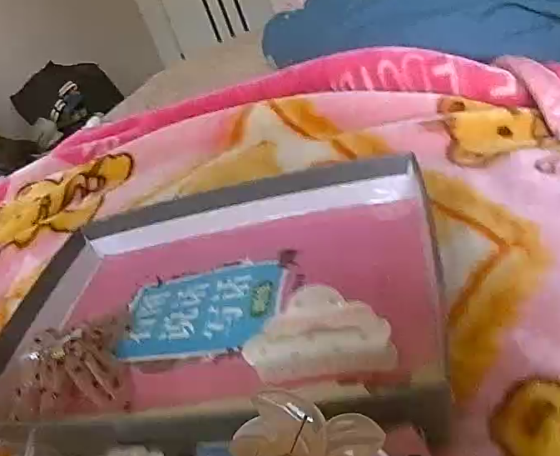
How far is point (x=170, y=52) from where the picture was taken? From the viewpoint of this photo, point (x=170, y=52) is 339 cm away.
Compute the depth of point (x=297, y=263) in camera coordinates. From where the picture was taken, point (x=297, y=263) is about 35 cm away.
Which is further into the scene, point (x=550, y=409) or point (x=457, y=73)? Checking point (x=550, y=409) against point (x=457, y=73), the farther from the camera turns out to be point (x=457, y=73).
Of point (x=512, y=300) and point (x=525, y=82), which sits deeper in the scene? Looking at point (x=512, y=300) and point (x=525, y=82), the one further back is point (x=525, y=82).
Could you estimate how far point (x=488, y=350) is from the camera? The camera sees point (x=488, y=350) at a depth of 24 cm.
